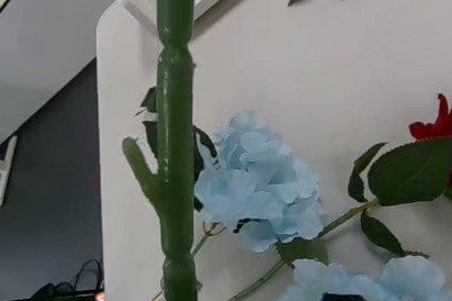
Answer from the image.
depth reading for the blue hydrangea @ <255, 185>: 34.5 centimeters.
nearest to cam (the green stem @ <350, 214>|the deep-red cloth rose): The deep-red cloth rose.
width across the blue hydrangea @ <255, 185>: 9.3 centimeters.
